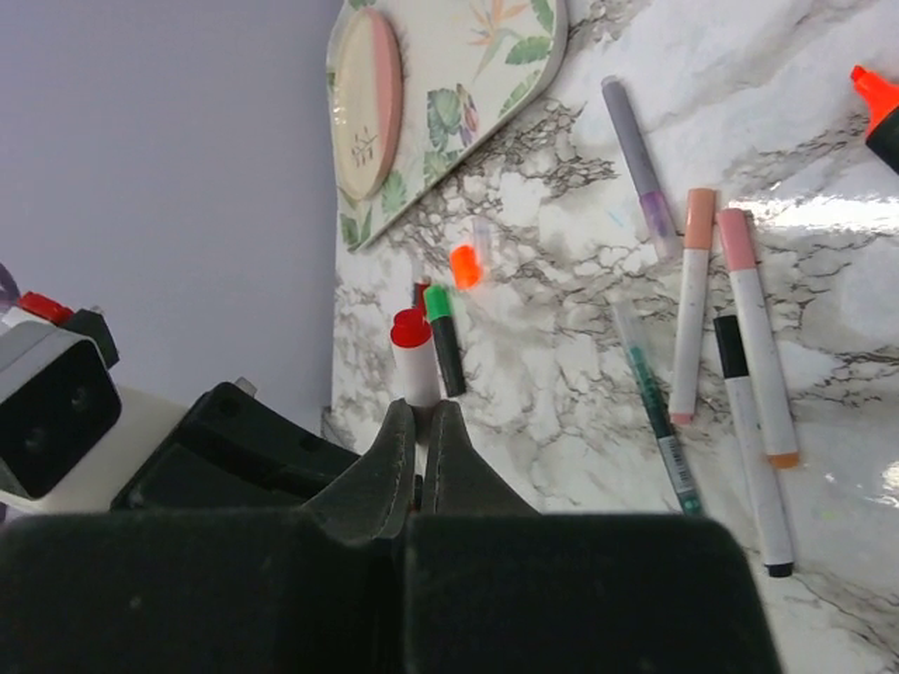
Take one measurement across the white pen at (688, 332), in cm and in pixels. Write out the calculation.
Real size ≈ 12.2 cm
Endpoints: (680, 424), (703, 188)
Size in pixels = √((703 - 680)² + (424 - 188)²) = 237 px
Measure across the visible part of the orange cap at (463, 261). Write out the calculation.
Real size ≈ 3.7 cm
Endpoints: (459, 245), (471, 287)
Size in pixels = √((471 - 459)² + (287 - 245)²) = 44 px
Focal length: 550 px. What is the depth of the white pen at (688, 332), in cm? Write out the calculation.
Depth = focal length × real size / size in pixels = 550 × 12.2 / 237 = 28.3 cm
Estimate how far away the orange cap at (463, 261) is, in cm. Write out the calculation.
Depth = focal length × real size / size in pixels = 550 × 3.7 / 44 = 46.2 cm
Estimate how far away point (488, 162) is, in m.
0.45
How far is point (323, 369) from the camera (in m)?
0.89
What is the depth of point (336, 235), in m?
0.84
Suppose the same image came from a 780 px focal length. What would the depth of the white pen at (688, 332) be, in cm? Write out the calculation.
Depth = focal length × real size / size in pixels = 780 × 12.2 / 237 = 40.2 cm
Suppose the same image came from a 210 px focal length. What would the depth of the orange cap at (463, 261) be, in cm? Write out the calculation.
Depth = focal length × real size / size in pixels = 210 × 3.7 / 44 = 17.7 cm
